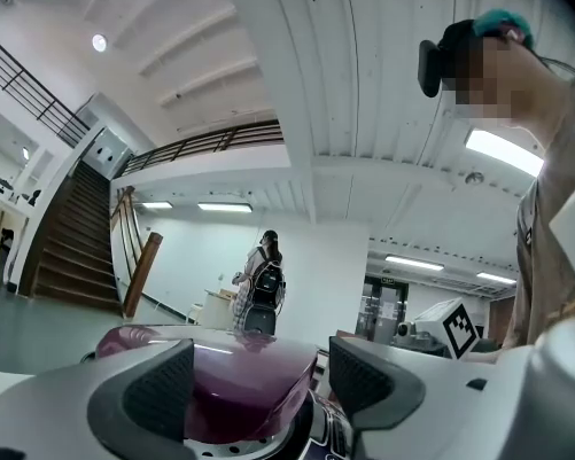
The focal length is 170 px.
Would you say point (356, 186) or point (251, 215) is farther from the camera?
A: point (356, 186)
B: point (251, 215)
B
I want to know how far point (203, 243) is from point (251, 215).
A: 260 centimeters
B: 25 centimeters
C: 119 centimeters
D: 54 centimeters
C
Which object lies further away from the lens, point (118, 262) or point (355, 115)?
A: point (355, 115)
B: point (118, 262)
B
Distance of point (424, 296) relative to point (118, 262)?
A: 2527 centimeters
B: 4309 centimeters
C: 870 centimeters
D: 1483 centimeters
C
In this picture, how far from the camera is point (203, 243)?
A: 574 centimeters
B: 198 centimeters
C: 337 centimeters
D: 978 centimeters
C
